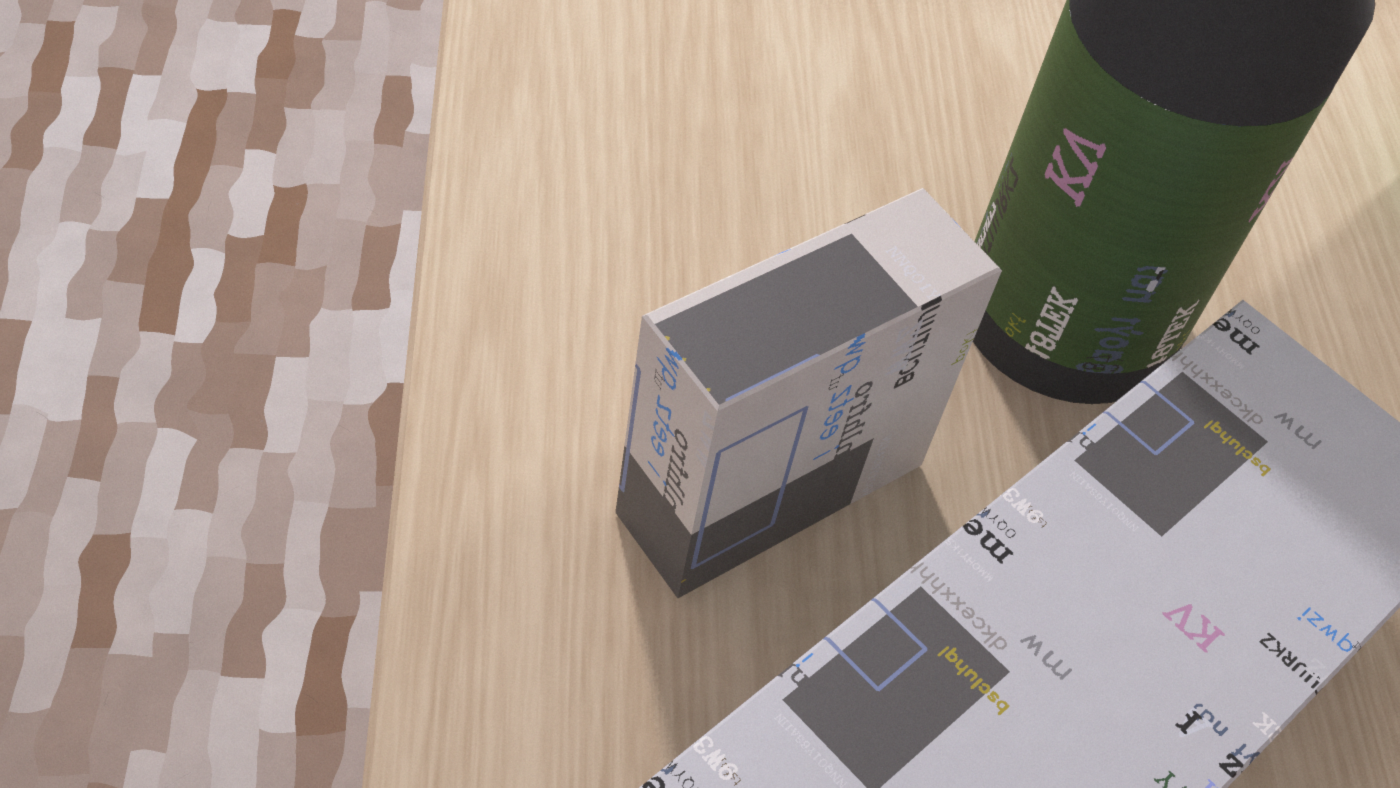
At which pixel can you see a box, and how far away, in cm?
[796, 386], 35.4 cm

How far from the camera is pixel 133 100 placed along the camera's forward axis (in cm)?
144.2

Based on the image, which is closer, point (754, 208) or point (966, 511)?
point (966, 511)

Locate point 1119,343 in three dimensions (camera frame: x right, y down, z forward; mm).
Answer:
(115, -14, 436)

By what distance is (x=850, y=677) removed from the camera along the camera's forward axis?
316mm

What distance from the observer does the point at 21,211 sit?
1.353 metres

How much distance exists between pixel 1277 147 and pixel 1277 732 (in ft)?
0.467

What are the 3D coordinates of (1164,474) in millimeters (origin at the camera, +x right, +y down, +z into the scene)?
(103, 18, 354)

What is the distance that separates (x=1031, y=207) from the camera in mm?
420

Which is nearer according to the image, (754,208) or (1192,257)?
(1192,257)

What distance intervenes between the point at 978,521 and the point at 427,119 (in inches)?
47.39

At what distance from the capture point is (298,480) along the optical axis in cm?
123.0

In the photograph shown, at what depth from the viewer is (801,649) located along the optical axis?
40.3 cm

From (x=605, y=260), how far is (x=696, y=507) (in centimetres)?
12.2

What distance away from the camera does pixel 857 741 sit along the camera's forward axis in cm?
30.8

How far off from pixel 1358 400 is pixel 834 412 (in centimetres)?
12.2

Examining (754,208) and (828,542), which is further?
(754,208)

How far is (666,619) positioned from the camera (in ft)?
1.324
